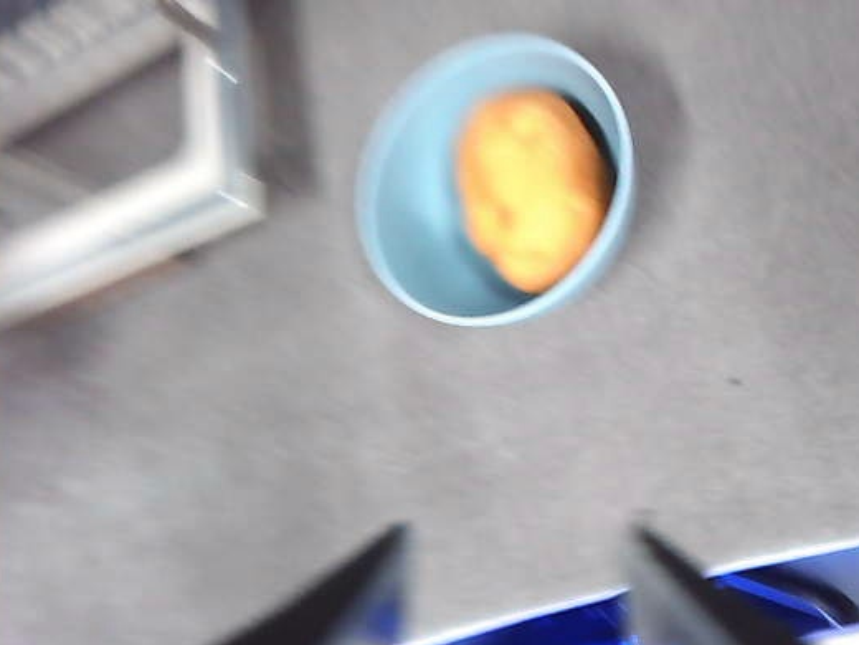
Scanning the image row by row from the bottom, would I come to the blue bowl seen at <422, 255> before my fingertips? No.
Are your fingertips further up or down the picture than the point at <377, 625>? Up.
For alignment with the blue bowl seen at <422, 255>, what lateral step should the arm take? Left by 0.047 m.
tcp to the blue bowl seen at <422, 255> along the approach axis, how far 0.231 m.
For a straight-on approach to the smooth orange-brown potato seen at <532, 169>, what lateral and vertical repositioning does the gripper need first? Right by 0.004 m and up by 0.049 m.
